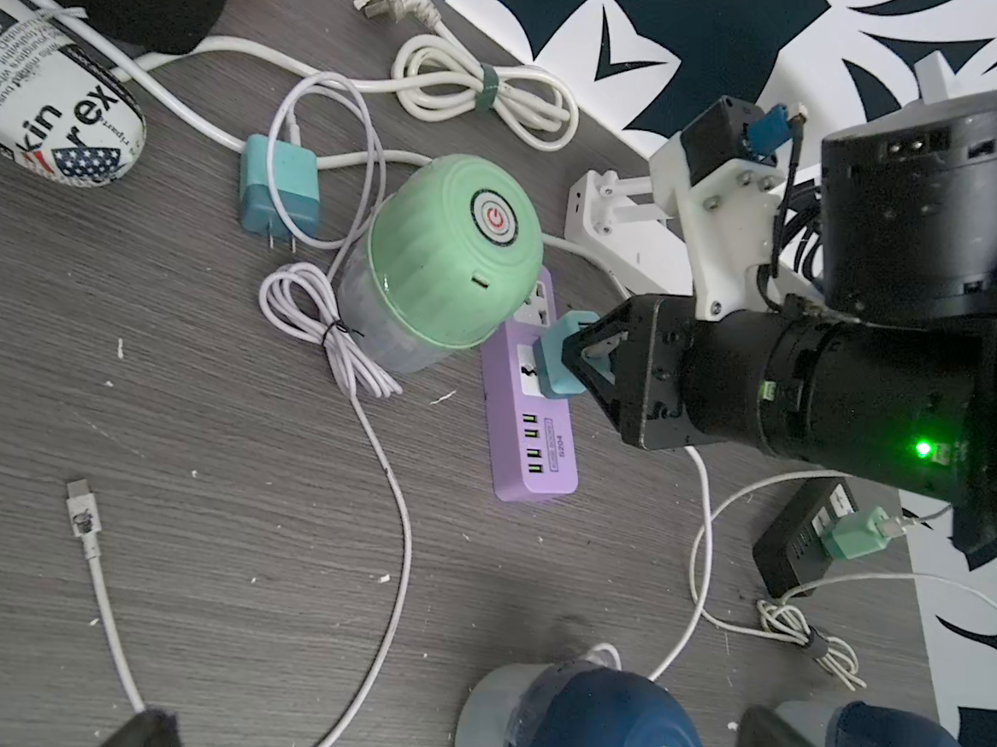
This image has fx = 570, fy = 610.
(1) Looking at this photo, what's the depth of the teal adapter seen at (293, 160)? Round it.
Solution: 13 inches
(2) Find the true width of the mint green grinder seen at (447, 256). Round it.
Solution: 3 inches
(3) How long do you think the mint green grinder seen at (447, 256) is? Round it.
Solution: 5 inches
